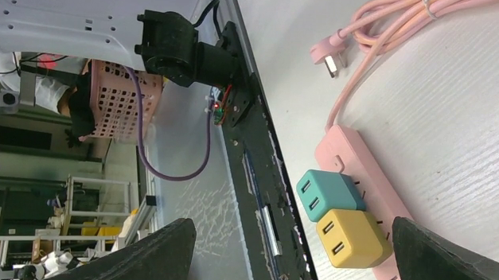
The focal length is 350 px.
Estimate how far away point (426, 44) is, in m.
0.287
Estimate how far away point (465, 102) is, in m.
0.256
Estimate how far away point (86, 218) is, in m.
4.563
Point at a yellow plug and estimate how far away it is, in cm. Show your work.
Pixel: (354, 241)
Endpoints: (338, 209), (367, 267)
Span in the image = √((367 − 338)² + (267 − 209)²) = 65 px
Actual span ≈ 4.8 cm
Depth = focal length × actual span / span in the image = 350 × 4.8 / 65 = 25.8 cm
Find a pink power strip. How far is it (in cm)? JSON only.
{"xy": [345, 156], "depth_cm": 31.3}
